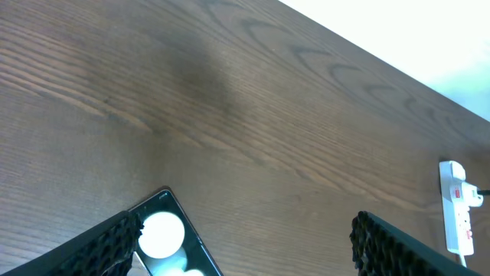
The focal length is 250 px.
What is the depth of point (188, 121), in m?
0.37
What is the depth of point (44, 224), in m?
0.28
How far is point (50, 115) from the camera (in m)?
0.30
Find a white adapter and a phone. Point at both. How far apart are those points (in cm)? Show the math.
White adapter: at (460, 195), depth: about 53.4 cm
Phone: at (191, 260), depth: about 32.4 cm
Offset across the image: about 53.7 cm
Depth offset = 53.4 - 32.4 = 21.0 cm
Straight-line distance = sqrt(offset across the image^2 + depth offset^2) = sqrt(53.7^2 + 21.0^2) = 57.7 cm
